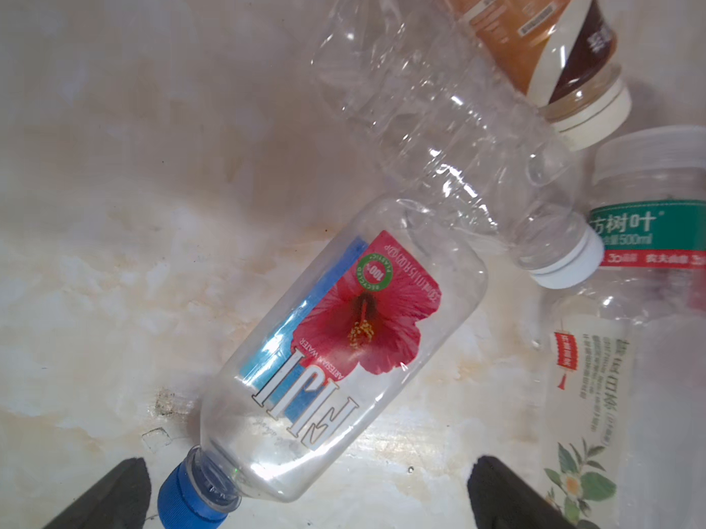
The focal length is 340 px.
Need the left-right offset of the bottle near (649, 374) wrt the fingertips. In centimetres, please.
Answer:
14.7 centimetres to the right
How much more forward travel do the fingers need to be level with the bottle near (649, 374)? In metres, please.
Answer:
approx. 0.051 metres
